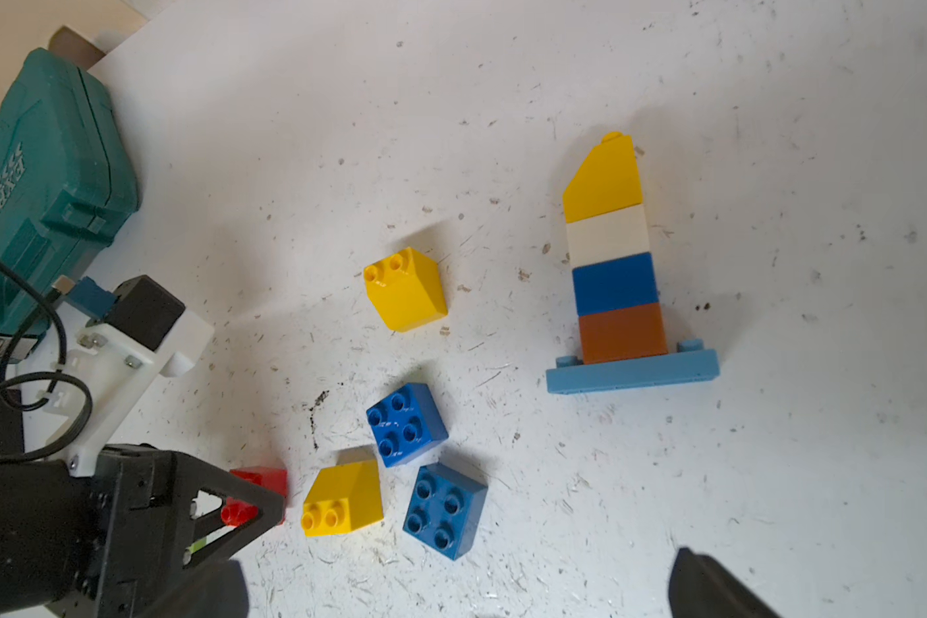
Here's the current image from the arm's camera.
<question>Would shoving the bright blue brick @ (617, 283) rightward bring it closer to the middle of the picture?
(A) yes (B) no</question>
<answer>B</answer>
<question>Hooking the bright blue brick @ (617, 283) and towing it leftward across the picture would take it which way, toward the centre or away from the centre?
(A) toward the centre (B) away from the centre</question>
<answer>A</answer>
